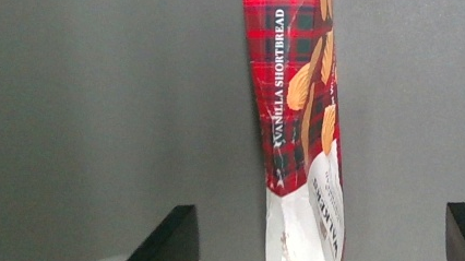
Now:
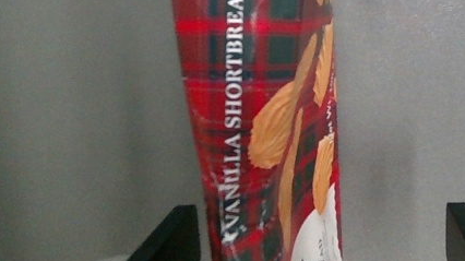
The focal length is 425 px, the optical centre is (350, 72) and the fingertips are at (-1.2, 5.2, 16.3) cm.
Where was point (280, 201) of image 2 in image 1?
[302, 135]
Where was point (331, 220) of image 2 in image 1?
[334, 163]
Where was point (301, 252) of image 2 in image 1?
[315, 173]
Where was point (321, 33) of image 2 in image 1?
[325, 36]
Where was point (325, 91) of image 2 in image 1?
[329, 74]
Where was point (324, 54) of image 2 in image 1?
[327, 50]
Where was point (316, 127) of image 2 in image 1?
[323, 98]
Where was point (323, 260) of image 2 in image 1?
[329, 185]
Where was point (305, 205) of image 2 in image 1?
[316, 147]
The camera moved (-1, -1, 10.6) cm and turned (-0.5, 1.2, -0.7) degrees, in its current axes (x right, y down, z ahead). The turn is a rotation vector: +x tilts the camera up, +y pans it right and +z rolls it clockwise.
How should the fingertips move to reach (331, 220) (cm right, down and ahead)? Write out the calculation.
Match in image 1: (334, 163)
Lens distortion: small
With the camera's turn undone = (334, 163) rotated by (0.5, -1.2, 0.7) degrees = (324, 159)
Parallax in y = 159 - 220 = -61 px
Pixels from centre = 159 - 72 = 87 px
Depth = (focal length · move down - pixels from centre · move ahead) / parallax = (425 · (-1) - 87 · 10.6) / (-61) = (-425 - 922.2) / (-61) = -1347.2 / (-61) = 22.1 cm
Right of the camera = (x - centre x) · depth / focal length = (331 - 350) · 22.1 / 425 = -1.0 cm
Down from the camera = (y - centre y) · depth / focal length = (220 - 72) · 22.1 / 425 = 7.7 cm
From the fingertips = (right, down, depth) - fingertips = (-1.0, 7.7, 22.1) - (-1.2, 5.2, 16.3) = (0.2, 2.5, 5.8) cm
Between the fingers? no
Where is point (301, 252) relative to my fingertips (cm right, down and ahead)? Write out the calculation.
Match in image 1: (315, 173)
Lens distortion: small
With the camera's turn undone = (315, 173) rotated by (0.5, -1.2, 0.7) degrees = (305, 169)
Parallax in y = 169 - 252 = -83 px
Pixels from centre = 169 - 72 = 97 px
Depth = (focal length · move down - pixels from centre · move ahead) / parallax = (425 · (-1) - 97 · 10.6) / (-83) = (-425 - 1028.2) / (-83) = -1453.2 / (-83) = 17.5 cm
Right of the camera = (x - centre x) · depth / focal length = (301 - 350) · 17.5 / 425 = -2.0 cm
Down from the camera = (y - centre y) · depth / focal length = (252 - 72) · 17.5 / 425 = 7.4 cm
From the fingertips = (right, down, depth) - fingertips = (-2.0, 7.4, 17.5) - (-1.2, 5.2, 16.3) = (-0.8, 2.2, 1.2) cm
Between the fingers? no
